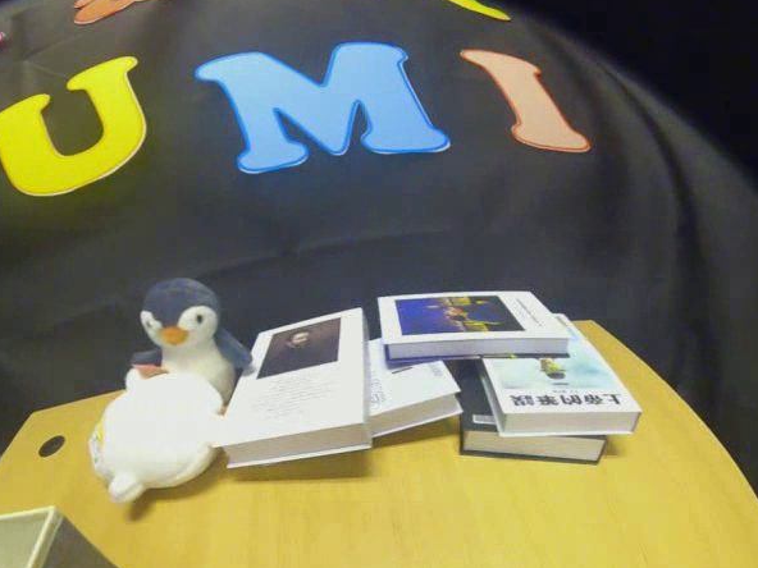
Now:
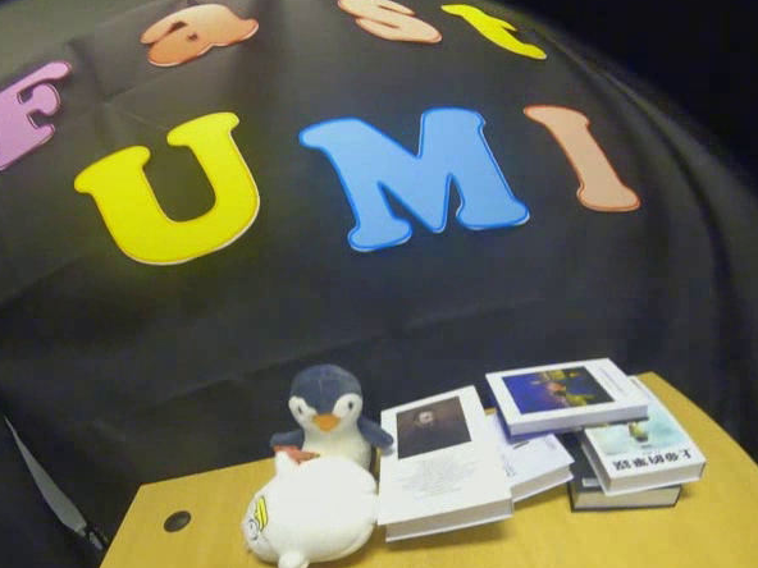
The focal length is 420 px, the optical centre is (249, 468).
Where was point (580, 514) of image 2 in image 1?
[470, 458]
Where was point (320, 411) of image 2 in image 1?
[165, 323]
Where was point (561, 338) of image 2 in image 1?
[480, 272]
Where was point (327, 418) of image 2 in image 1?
[173, 331]
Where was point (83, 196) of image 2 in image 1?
out of view
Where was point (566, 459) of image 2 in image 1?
[451, 388]
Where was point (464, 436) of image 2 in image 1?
[331, 356]
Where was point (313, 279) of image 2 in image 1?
[197, 201]
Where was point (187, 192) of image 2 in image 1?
[78, 128]
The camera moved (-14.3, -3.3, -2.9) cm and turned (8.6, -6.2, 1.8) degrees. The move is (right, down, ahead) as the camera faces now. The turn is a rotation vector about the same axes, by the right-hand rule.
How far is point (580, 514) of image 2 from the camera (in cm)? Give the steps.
In image 1: (470, 458)
Lens distortion: too large to triangulate
Estimated depth: about 41.0 cm
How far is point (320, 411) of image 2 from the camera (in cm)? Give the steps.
In image 1: (165, 323)
Lens distortion: too large to triangulate
Estimated depth: about 54.1 cm
